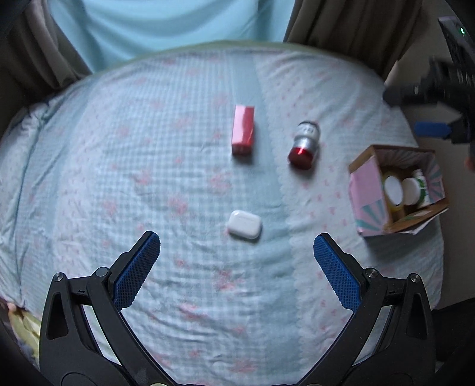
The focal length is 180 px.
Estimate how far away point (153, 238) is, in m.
0.102
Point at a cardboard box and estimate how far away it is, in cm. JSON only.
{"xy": [375, 219], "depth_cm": 27.1}
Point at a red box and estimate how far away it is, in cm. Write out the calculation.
Position in the image: (243, 128)
Endpoints: (232, 129), (253, 130)
Size in pixels = √((253 − 232)² + (130 − 129)²) = 21 px
Physical size ≈ 4.1 cm
Depth = focal length × physical size ÷ size in pixels = 180 × 4.1 ÷ 21 = 35.1 cm
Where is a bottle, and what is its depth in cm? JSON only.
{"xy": [304, 152], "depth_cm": 33.5}
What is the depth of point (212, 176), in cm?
35.8
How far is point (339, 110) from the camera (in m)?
0.428
